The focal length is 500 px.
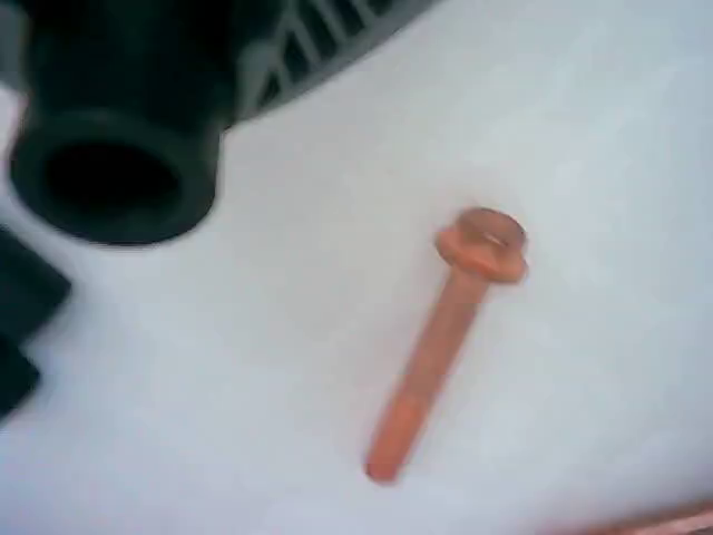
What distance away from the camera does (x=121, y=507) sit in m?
0.199

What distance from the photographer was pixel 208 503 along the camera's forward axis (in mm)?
200

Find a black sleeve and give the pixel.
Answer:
(111, 167)
